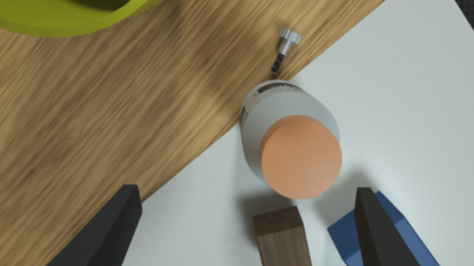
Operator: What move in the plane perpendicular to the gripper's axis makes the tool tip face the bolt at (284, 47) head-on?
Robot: 1.1 cm to the right and 0.6 cm up.
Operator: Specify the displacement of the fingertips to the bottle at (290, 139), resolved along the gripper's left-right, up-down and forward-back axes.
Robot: 1.3 cm to the right, 0.1 cm up and 3.4 cm forward.
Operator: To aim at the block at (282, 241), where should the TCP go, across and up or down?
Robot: 1.0 cm to the right and 8.7 cm down.
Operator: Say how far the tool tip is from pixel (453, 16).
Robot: 18.0 cm.
